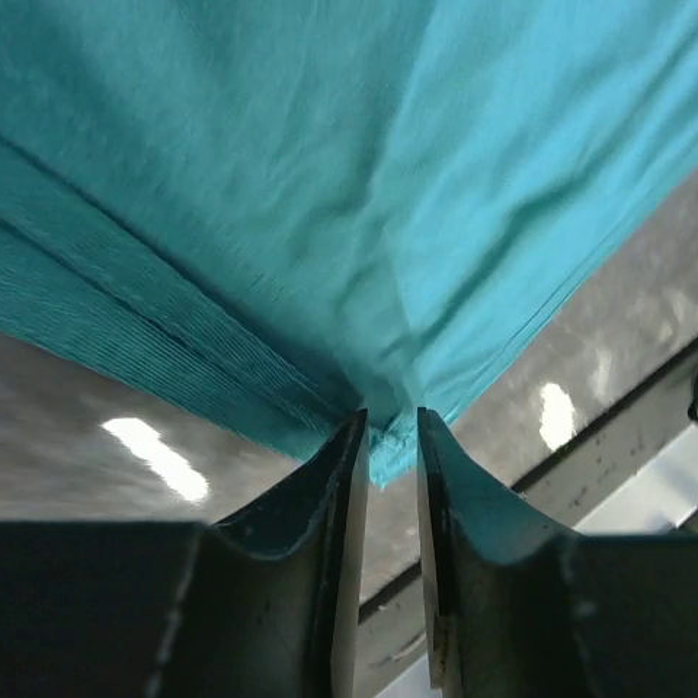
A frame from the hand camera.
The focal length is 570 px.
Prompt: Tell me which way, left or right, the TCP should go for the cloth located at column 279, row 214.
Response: left

